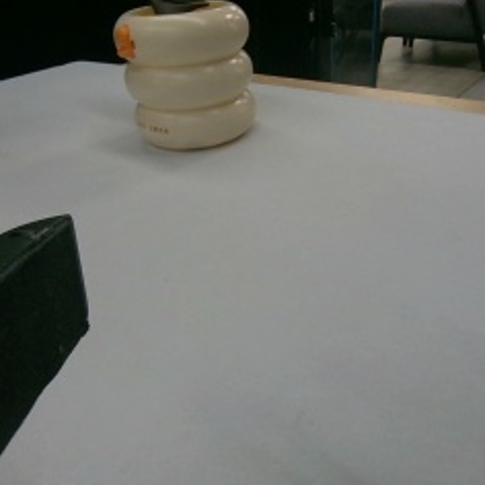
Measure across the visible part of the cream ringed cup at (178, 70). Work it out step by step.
Real span ≈ 9.6 cm
Opposite edges: (126, 73), (251, 66)
Apparent span = √((251 - 126)² + (73 - 66)²) = 125 px
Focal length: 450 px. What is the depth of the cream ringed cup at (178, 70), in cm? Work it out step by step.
Distance from the camera = focal length × real span / apparent span = 450 × 9.6 / 125 = 34.6 cm
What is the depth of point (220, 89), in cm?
33.7
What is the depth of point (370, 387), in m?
0.164
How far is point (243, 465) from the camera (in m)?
0.143
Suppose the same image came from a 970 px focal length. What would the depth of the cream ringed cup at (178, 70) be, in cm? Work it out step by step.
Distance from the camera = focal length × real span / apparent span = 970 × 9.6 / 125 = 74.5 cm
